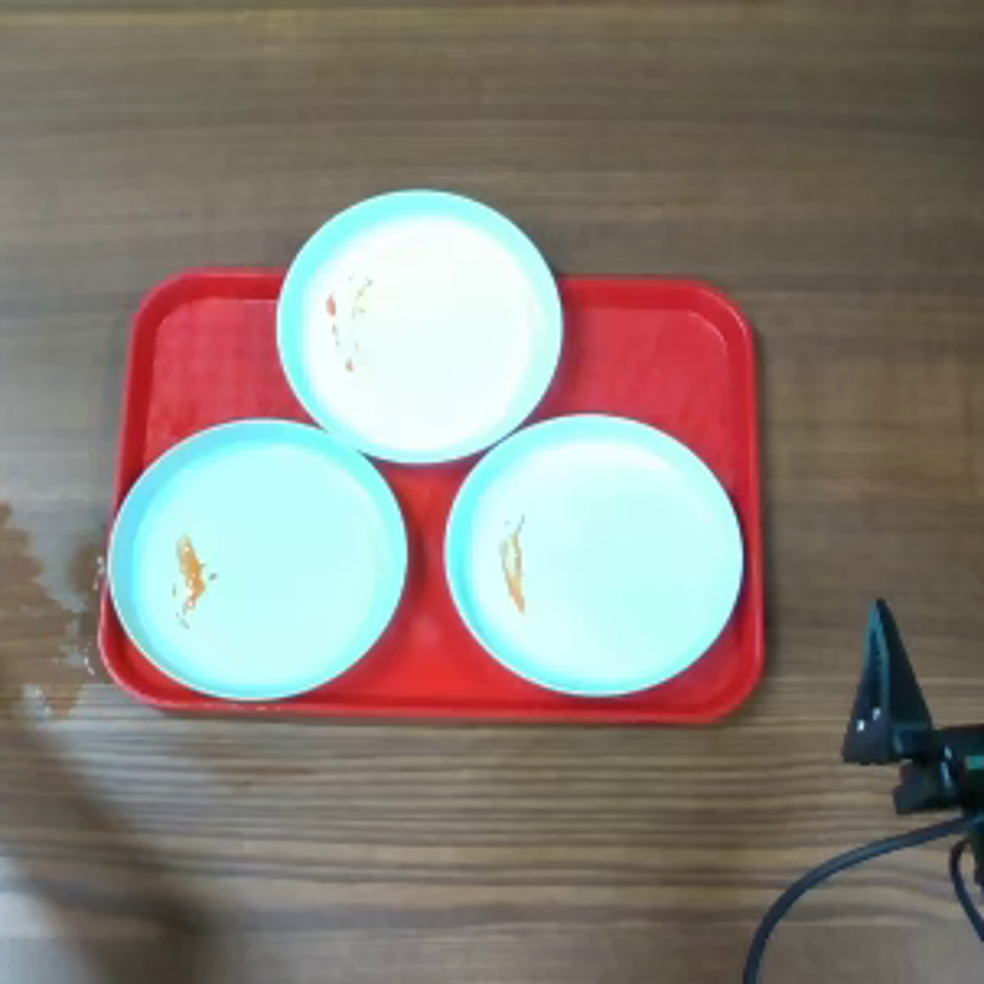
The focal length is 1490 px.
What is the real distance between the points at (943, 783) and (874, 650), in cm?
8.3
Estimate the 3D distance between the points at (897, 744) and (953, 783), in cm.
3.0
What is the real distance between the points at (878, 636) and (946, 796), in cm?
8.2
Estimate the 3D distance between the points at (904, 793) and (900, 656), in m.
0.07
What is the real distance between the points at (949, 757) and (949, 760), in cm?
0.2
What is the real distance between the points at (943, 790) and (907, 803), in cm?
3.1
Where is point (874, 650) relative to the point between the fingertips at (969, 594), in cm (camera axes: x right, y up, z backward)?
-5.0, -2.7, 0.9
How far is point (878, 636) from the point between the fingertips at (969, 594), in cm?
5.8
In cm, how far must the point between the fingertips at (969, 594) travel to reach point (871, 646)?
5.8
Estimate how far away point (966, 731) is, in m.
0.68
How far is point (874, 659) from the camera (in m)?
0.73
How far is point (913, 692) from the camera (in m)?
0.69
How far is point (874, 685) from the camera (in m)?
0.73
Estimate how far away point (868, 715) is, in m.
0.73
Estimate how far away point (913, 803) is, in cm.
71.0
